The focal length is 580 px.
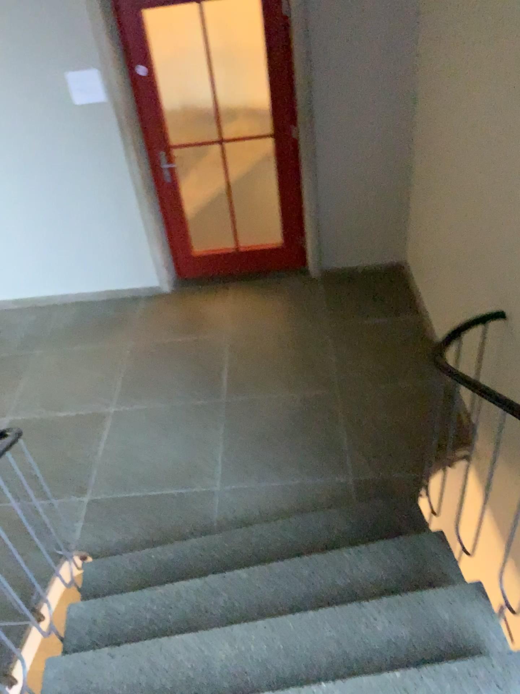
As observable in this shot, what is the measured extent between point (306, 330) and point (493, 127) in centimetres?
196

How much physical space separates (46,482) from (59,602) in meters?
0.92

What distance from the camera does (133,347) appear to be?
4219mm

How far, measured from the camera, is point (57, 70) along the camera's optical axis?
146 inches

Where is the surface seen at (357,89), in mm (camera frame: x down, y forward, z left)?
(-1633, 3791, -645)

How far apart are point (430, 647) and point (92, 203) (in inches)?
141

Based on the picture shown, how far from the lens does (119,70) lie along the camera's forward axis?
12.5 feet

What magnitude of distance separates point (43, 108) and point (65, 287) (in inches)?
56.1

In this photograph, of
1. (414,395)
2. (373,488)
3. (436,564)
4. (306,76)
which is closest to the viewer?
(436,564)

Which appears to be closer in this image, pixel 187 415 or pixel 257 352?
pixel 187 415

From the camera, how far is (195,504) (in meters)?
3.08

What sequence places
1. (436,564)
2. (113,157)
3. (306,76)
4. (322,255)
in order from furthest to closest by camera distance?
(322,255)
(113,157)
(306,76)
(436,564)

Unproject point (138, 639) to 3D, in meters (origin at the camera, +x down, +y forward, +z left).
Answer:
(1.17, 2.26, 0.47)

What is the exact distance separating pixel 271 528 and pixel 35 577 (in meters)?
1.19

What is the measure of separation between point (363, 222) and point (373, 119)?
2.47 feet

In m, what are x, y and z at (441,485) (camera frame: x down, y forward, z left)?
(0.88, 3.49, -1.10)

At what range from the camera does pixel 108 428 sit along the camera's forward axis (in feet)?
11.8

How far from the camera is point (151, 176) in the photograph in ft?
14.0

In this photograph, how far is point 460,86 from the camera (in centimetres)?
291

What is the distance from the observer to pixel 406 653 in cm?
197

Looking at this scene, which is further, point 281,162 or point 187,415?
point 281,162

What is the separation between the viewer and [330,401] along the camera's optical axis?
3.56 metres

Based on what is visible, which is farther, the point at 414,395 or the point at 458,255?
the point at 414,395
